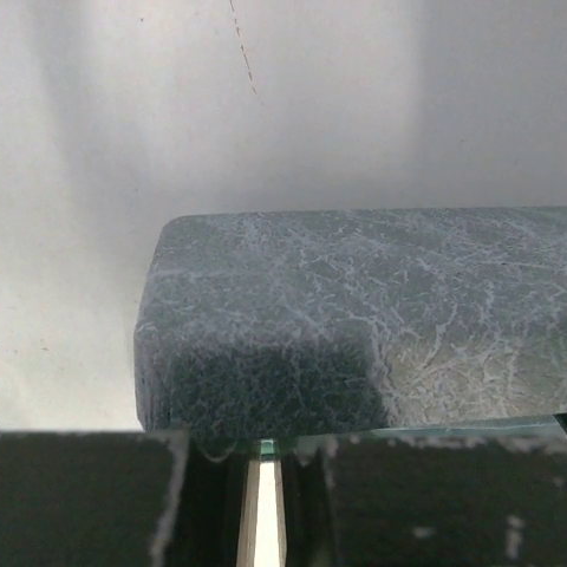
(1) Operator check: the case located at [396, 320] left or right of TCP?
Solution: The case located at [396, 320]? right.
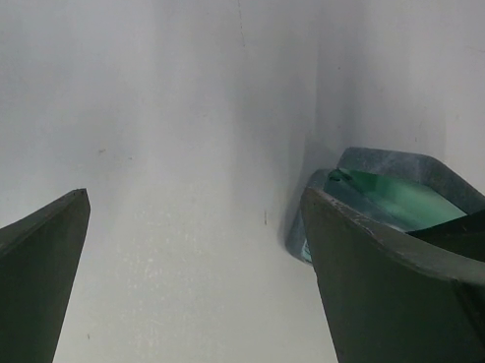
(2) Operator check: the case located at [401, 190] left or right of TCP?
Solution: The case located at [401, 190]? right.
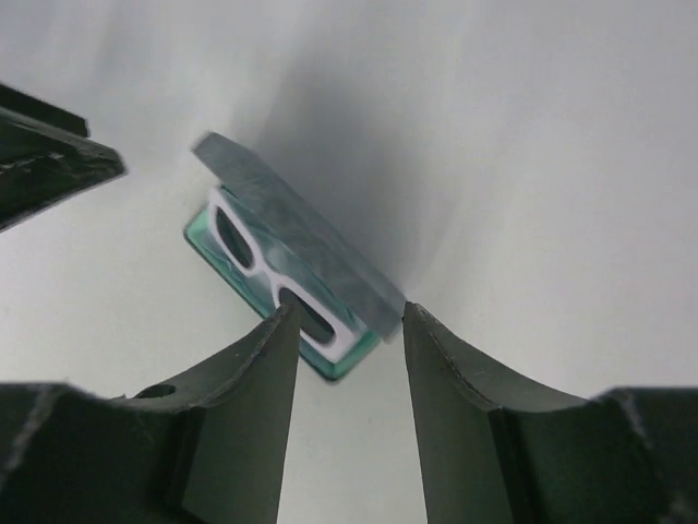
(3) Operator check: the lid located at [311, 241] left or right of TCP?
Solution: The lid located at [311, 241]? left.
